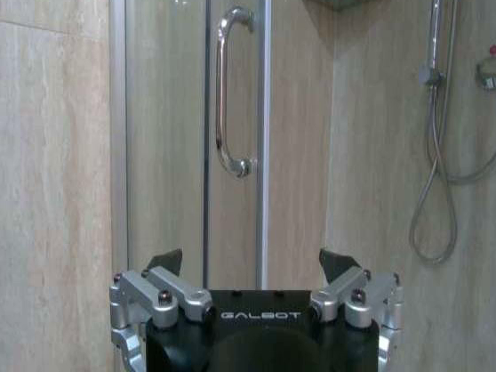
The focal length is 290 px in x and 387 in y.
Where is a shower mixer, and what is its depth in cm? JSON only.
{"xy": [172, 325], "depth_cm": 12.7}
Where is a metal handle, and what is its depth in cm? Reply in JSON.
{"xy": [240, 167], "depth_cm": 37.7}
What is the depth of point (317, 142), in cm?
116.4
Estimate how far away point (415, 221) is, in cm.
93.7
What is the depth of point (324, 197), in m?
1.22
